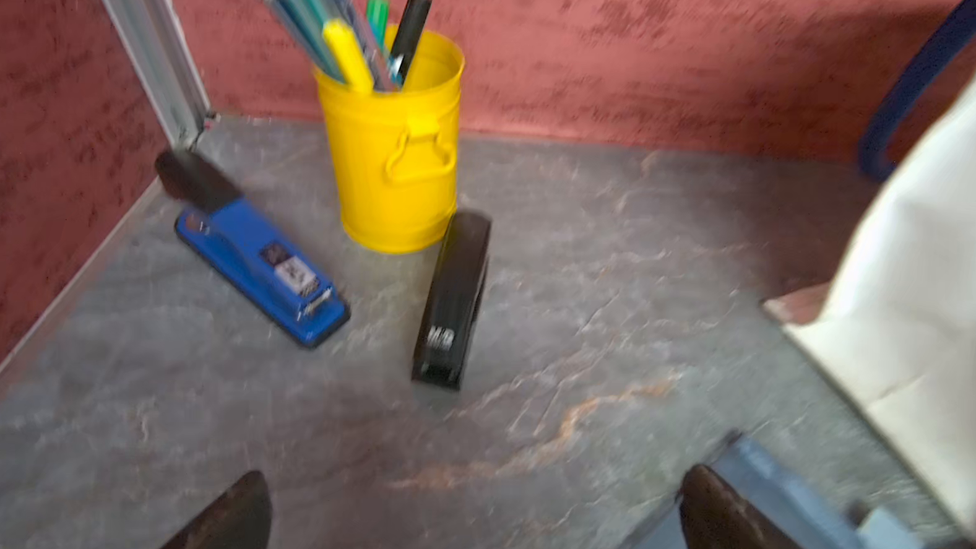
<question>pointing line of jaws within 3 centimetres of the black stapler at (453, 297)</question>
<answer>No</answer>
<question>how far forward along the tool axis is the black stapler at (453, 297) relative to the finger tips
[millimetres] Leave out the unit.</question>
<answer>139</answer>
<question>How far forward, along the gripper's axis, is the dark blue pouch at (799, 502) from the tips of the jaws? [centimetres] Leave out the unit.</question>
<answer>7.5</answer>
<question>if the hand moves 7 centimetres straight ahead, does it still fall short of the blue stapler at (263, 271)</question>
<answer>Yes</answer>
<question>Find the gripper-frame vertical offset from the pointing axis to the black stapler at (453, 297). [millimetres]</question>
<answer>40 down</answer>
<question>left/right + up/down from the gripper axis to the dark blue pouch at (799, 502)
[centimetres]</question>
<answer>16.7 to the right, then 11.7 down</answer>
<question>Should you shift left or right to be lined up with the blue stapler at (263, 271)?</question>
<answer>left</answer>
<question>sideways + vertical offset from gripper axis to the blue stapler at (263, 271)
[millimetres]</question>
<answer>120 to the left, then 27 down</answer>
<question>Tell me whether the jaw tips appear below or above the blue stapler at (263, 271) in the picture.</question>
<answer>Below</answer>
